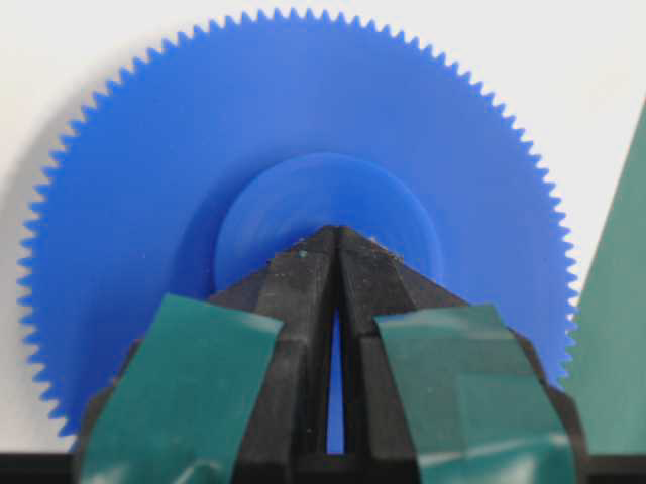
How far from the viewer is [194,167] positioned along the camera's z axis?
0.159m

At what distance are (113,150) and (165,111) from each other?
16mm

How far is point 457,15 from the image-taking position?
0.164 meters

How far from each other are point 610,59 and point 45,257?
157 mm

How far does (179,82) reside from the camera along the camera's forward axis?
0.160 meters

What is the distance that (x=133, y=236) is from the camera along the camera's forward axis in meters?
0.157

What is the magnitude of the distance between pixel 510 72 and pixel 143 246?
10.4cm

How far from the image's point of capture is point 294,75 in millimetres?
163

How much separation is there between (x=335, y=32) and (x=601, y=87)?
0.074 m

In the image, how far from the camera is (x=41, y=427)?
6.30 inches

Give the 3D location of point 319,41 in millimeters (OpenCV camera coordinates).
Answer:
(2, -50, 165)

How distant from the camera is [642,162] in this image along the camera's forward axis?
0.179 m

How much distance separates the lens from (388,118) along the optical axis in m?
0.165

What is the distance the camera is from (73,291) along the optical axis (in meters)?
0.155

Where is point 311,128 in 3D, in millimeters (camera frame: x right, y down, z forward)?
(0, -28, 163)

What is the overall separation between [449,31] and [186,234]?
0.276 ft

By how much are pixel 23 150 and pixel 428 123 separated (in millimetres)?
98

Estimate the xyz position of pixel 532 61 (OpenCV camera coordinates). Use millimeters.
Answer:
(58, -47, 169)
